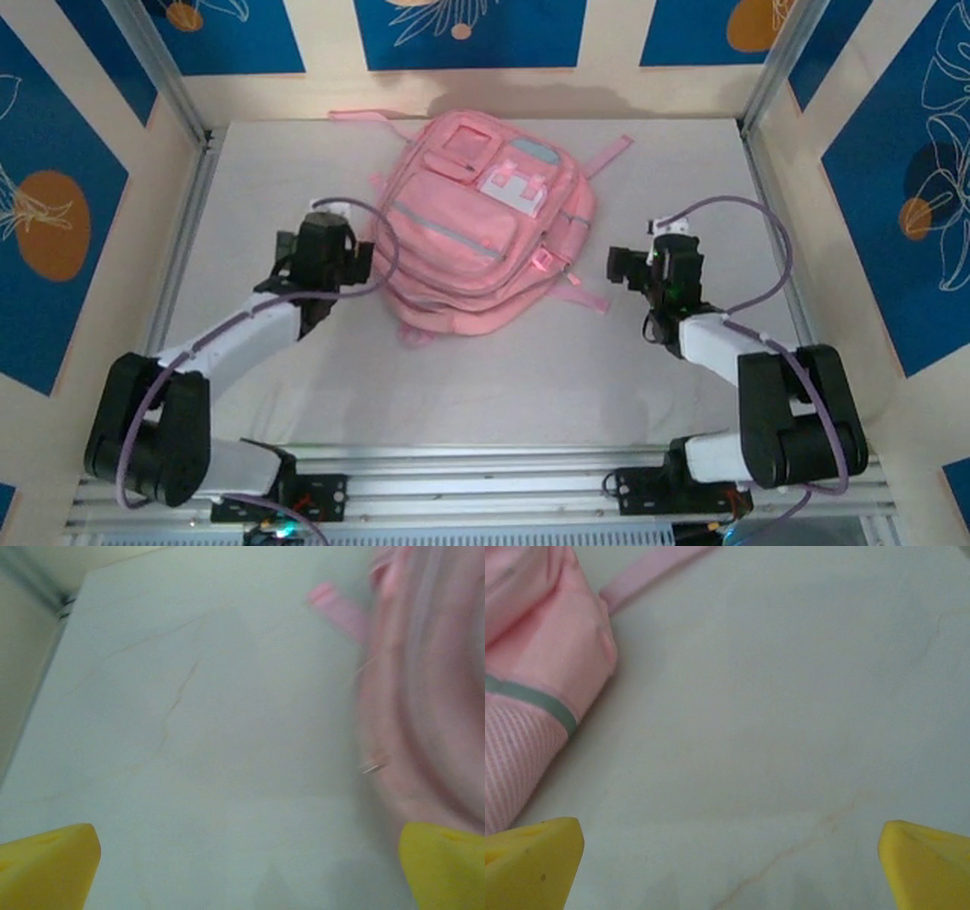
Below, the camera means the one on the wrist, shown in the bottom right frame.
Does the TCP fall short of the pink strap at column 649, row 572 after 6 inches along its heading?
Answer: yes
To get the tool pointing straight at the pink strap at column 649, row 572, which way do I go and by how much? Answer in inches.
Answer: 3.1 inches left and 3.1 inches up
